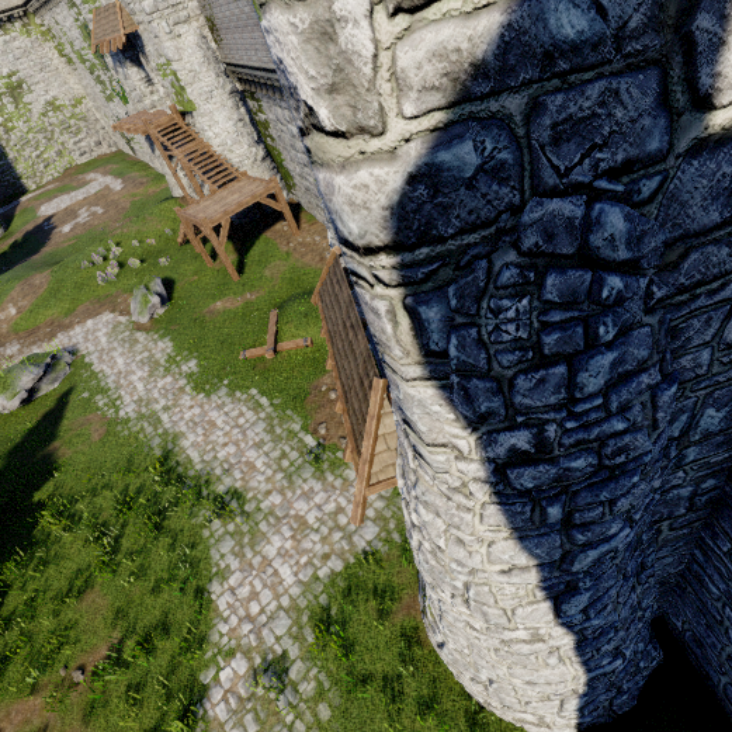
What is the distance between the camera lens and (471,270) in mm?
2589

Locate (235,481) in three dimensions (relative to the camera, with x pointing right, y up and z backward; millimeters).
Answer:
(-3845, -3393, -13455)

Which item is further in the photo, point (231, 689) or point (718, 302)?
point (231, 689)

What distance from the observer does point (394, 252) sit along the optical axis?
8.17ft

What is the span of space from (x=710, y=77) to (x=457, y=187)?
135 cm

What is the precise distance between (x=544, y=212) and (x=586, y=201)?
272 millimetres

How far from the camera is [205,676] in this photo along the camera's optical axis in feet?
32.3

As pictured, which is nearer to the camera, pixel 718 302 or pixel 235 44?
pixel 718 302

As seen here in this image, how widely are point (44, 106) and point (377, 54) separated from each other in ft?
194

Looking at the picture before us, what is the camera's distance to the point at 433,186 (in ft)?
7.34

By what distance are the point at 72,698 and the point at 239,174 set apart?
21.4 metres

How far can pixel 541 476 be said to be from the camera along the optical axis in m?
3.63

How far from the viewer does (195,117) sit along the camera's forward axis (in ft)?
76.3

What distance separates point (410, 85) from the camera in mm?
1934

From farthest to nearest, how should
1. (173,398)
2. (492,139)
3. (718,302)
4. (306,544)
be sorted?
(173,398) → (306,544) → (718,302) → (492,139)

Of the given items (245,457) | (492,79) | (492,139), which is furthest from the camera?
(245,457)

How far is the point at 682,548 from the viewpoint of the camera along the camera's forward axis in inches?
246

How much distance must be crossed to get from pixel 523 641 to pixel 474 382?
4299mm

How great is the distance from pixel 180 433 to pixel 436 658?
10.9m

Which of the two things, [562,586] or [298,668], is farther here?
[298,668]

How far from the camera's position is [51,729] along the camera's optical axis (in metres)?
9.99

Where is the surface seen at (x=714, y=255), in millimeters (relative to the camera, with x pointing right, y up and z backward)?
(2309, 737, -2898)

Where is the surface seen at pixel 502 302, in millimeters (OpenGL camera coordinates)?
(821, 382, -2673)
